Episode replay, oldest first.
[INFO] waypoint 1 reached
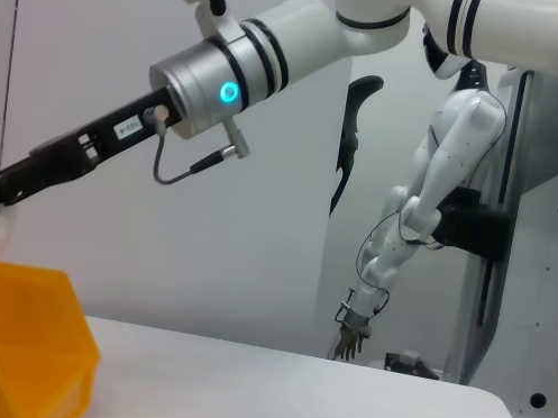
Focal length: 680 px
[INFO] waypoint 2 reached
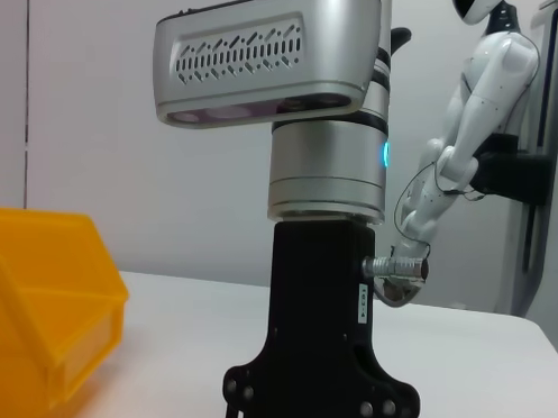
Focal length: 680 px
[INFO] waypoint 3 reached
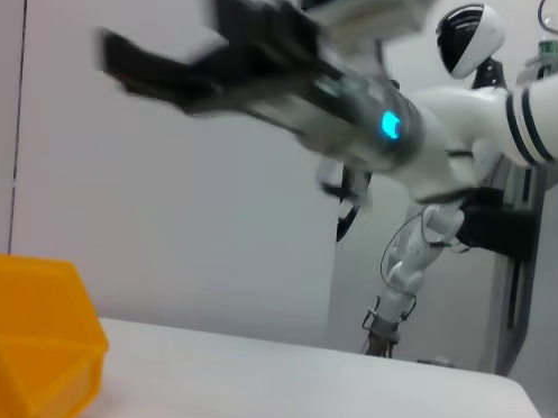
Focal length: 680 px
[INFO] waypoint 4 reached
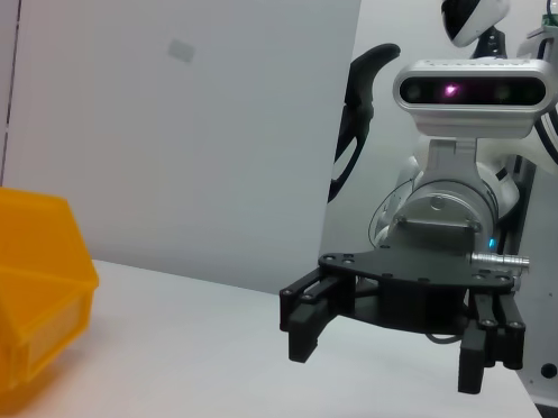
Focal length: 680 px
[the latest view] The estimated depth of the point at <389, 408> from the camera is 2 feet.
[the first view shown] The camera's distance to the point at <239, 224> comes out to 3 feet.
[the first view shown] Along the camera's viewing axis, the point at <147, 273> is 3 feet out.
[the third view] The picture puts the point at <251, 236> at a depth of 3 feet.
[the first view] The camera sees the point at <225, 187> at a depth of 3 feet.
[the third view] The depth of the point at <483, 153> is 6 feet.
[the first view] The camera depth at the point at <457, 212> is 6 feet.
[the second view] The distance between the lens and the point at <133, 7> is 3 feet.
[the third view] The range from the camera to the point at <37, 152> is 3 feet.
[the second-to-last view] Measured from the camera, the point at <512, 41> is 8 feet away.
